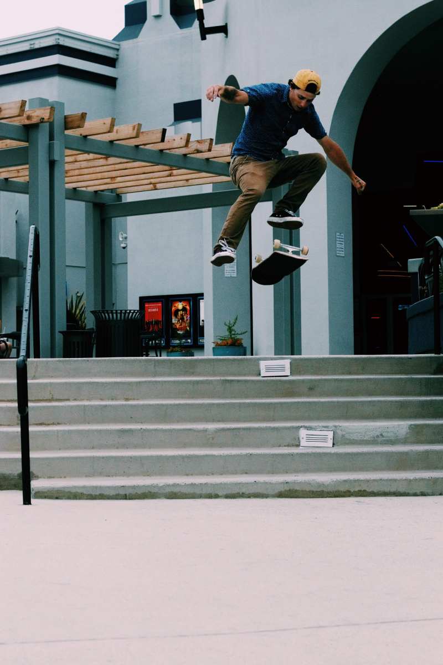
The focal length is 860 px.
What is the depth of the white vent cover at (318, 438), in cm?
646.1
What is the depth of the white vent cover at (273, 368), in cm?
706.2
